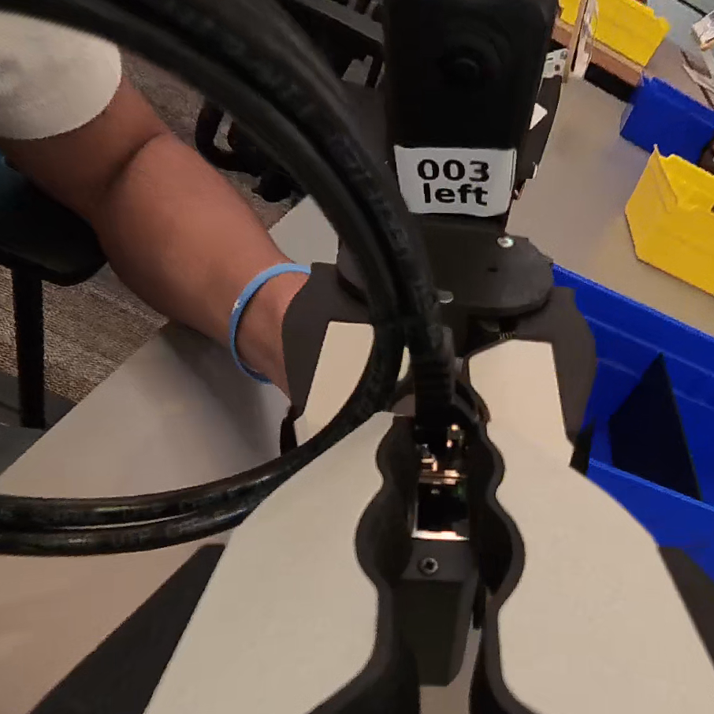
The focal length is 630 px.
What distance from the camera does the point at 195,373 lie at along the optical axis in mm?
424

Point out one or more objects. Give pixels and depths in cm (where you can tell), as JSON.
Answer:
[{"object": "coiled black cord", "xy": [101, 515]}, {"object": "empty port", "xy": [440, 515], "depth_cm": 12.9}, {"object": "switch", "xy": [432, 614], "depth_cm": 12.9}]

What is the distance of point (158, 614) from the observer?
0.265 ft

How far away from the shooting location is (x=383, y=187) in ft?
0.321

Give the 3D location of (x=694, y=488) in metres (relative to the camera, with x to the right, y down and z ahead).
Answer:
(0.211, 0.081, 0.363)

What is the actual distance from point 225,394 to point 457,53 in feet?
0.899

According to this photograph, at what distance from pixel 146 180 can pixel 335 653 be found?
42.2cm

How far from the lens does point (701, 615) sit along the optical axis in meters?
0.072

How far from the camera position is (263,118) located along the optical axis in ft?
0.287

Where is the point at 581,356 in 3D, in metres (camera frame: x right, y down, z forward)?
(0.069, 0.001, 0.191)

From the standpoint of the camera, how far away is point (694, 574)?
7.9 cm

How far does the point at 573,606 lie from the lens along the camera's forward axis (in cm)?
7.5

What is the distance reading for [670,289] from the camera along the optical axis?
883 millimetres
